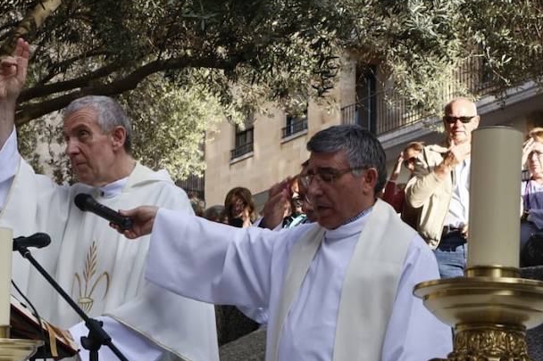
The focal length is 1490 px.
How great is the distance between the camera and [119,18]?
38.4 ft

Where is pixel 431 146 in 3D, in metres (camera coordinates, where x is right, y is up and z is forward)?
(1.01, 0.21, 9.46)

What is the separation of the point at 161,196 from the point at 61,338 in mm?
1420

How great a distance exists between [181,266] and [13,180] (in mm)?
1337

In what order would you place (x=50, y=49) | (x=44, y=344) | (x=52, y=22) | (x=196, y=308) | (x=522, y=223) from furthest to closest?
1. (x=50, y=49)
2. (x=52, y=22)
3. (x=522, y=223)
4. (x=196, y=308)
5. (x=44, y=344)

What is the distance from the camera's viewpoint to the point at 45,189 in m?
6.03

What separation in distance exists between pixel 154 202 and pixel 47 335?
1467mm

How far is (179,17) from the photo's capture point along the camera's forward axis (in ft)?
37.0

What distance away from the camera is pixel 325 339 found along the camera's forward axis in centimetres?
443

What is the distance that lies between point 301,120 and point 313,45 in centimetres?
2173

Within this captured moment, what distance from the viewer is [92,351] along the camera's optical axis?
423cm

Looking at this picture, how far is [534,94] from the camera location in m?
24.9

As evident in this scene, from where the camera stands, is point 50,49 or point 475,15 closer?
point 475,15

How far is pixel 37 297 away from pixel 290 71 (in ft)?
22.6

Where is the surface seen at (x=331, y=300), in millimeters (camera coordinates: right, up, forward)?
(182, -363, 4487)

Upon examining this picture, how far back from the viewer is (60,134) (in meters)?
20.3

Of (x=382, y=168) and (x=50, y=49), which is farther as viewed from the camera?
(x=50, y=49)

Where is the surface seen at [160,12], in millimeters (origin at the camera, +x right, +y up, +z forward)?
(-906, 1364, 12253)

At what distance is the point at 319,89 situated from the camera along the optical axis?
41.0 feet

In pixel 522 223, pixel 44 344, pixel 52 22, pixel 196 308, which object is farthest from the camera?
pixel 52 22

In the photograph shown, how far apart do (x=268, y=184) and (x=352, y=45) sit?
22.6m

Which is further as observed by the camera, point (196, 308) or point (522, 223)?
point (522, 223)

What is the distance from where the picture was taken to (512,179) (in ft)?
9.37
